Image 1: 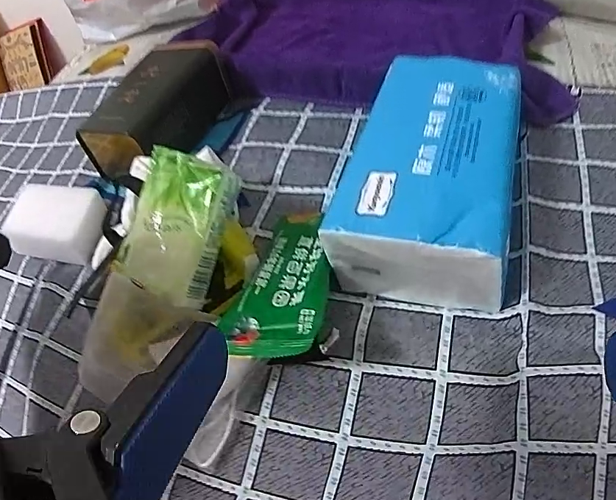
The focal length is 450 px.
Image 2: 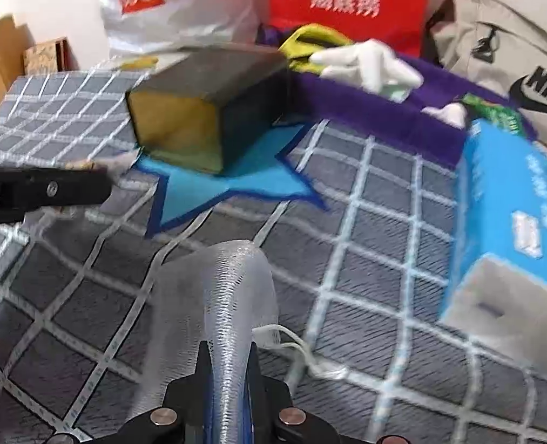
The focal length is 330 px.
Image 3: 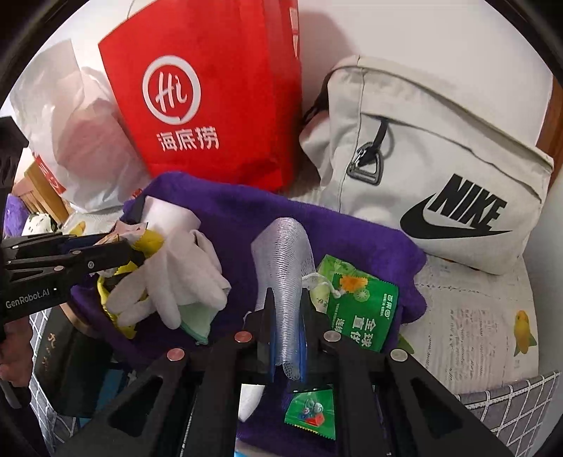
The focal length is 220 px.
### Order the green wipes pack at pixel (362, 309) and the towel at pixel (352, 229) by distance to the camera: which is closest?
green wipes pack

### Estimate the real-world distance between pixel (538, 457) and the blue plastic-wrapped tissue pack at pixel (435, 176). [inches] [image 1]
5.5

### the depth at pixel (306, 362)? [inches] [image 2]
5.3

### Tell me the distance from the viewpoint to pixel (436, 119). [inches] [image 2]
9.4

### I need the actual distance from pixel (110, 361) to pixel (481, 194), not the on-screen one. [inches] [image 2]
7.9

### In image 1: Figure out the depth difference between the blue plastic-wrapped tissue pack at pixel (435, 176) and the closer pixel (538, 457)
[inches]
2.0

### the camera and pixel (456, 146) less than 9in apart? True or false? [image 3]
true

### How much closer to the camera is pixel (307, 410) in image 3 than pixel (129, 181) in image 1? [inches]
6.4

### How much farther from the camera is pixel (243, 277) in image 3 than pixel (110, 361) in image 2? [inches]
2.9

